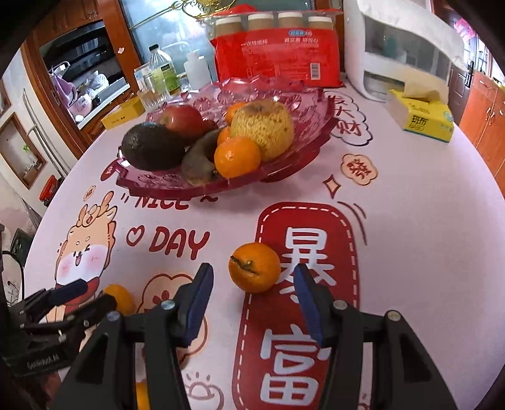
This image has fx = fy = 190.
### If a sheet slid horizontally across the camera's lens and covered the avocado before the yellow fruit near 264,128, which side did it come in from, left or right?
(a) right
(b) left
b

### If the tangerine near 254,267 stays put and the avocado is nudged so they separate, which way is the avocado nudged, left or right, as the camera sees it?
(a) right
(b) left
b

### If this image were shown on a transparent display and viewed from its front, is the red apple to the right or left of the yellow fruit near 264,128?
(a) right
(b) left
b

